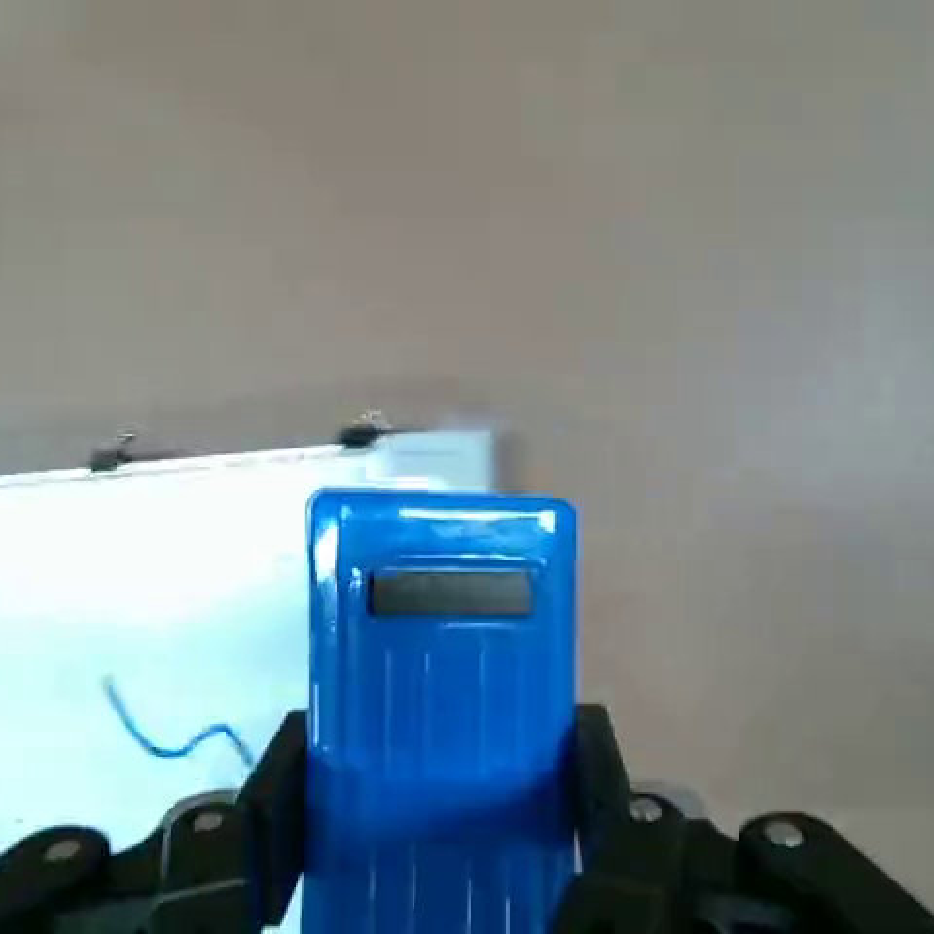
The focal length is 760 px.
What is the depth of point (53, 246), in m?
0.358
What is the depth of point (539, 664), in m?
0.137
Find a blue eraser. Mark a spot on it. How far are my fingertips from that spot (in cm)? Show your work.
Where the fingertips would meet: pixel (451, 734), depth: about 15.6 cm
Blue eraser: pixel (440, 592), depth: about 13.6 cm
Forward = object depth - fingertip depth = 13.6 - 15.6 = -2.0 cm
Right of the fingertips: about -0.1 cm
Down from the fingertips: about -3.3 cm
Total distance = sqrt(forward^2 + right^2 + down^2) = sqrt((-2.0)^2 + (-0.1)^2 + (-3.3)^2) = 3.9 cm
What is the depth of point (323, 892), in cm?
13.2
